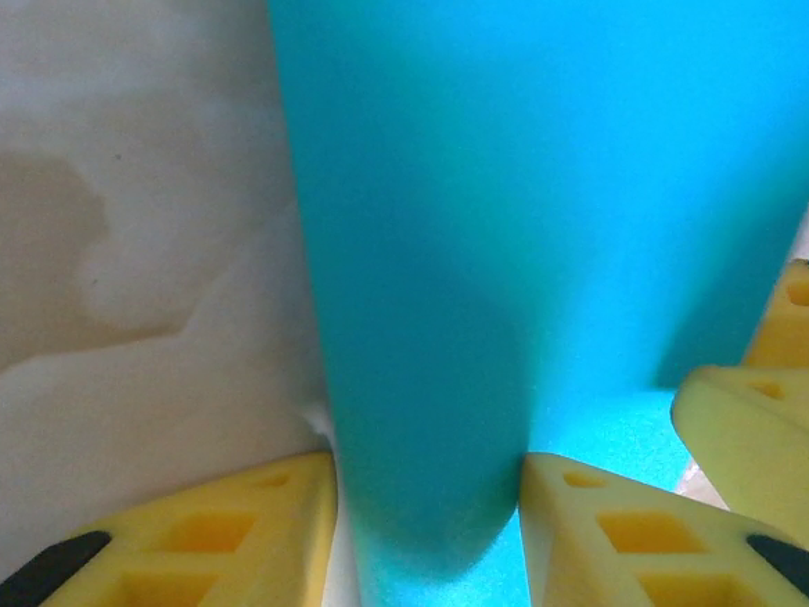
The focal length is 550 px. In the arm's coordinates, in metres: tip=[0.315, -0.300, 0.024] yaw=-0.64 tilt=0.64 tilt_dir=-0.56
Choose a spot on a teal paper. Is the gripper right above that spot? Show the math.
Teal paper: pixel (561, 146)
Spot straight below the gripper: (416, 468)
Gap right in the image ≈ 0.022 m
Gap up in the image ≈ 0.055 m
Image right, in the arm's axes = (cos(yaw), sin(yaw)) = (cos(-0.64), sin(-0.64)) = (0.802, -0.597)
Image up, in the arm's axes = (-sin(yaw), cos(yaw)) = (0.597, 0.802)
Move = gap right * image right + gap up * image up = 0.022 * (0.802, -0.597) + 0.055 * (0.597, 0.802) = (0.050, 0.031) m
New position = tip + move = (0.315, -0.300) + (0.050, 0.031) = (0.365, -0.269) m
Distance to move = sqrt(0.050^2 + 0.031^2) = 0.059 m
Lined up (within 0.02 m)? 0.059 >= 0.02, so no
